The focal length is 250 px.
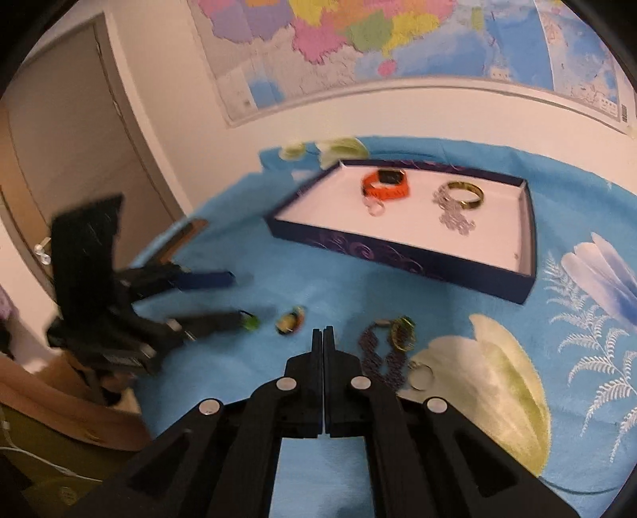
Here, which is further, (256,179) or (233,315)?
(256,179)

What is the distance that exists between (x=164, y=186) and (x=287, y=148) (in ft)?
3.228

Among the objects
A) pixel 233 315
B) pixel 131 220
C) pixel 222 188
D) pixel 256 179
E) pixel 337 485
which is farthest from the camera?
pixel 131 220

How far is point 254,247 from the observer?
12.18 inches

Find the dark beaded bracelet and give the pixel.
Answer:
(384,359)

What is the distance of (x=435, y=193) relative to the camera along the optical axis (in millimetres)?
281

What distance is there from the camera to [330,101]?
39.4 centimetres

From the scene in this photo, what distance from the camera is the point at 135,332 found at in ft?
0.409

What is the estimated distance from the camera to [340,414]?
67mm

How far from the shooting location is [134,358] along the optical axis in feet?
0.350

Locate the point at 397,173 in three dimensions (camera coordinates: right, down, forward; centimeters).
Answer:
(10.7, -14.2, 30.6)

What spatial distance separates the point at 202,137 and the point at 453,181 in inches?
33.22

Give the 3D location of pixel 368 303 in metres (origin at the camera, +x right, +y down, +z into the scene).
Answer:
(0.039, 0.022, 0.196)

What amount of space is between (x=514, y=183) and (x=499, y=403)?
0.876 feet

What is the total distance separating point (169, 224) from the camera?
1179 millimetres

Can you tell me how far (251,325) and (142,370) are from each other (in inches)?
4.32

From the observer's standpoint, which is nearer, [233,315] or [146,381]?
[233,315]

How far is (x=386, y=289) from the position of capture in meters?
0.201
